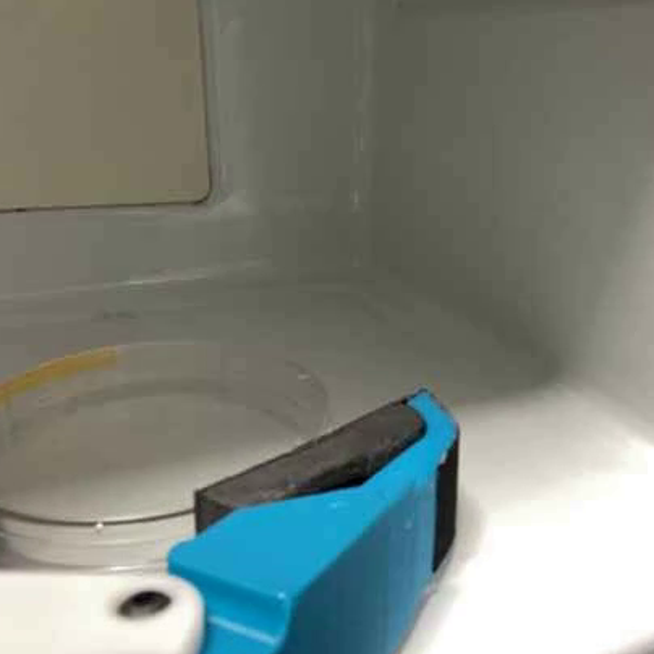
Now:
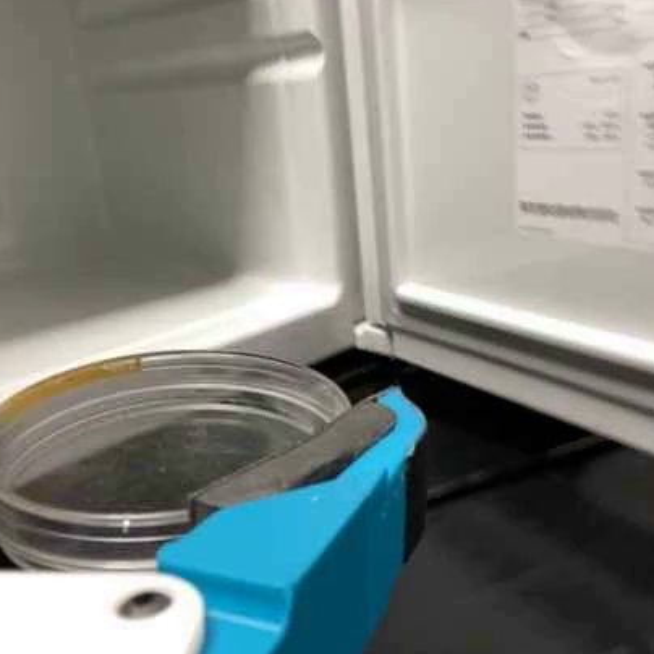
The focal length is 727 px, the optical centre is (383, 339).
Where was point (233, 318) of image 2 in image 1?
[573, 560]
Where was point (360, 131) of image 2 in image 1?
out of view
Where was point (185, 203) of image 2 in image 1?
[490, 227]
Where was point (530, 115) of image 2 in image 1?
out of view
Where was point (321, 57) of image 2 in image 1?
out of view
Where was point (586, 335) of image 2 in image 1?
out of view
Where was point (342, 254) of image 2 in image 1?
out of view
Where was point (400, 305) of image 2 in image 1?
out of view
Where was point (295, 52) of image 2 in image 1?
out of view
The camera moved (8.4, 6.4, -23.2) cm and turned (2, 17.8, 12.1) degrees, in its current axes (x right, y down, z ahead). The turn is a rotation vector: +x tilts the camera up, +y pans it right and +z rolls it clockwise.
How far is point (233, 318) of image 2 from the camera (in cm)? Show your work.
Same point in image 1: (573, 560)
Lens distortion: small
With the camera's turn undone = (573, 560) rotated by (-2, -17.8, -12.1) degrees = (388, 558)
Parallax in y = 558 - 318 = 240 px
Pixels from centre = 558 - 339 = 219 px
Depth = (focal length * move down - pixels from centre * move ahead) / parallax = (727 * 6.4 - 219 * (-23.2)) / 240 = (4652.8 - (-5080.8)) / 240 = 9733.6 / 240 = 40.6 cm
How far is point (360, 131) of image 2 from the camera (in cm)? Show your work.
Same point in image 1: out of view, so can't triangulate
Depth by eye: about 38.6 cm
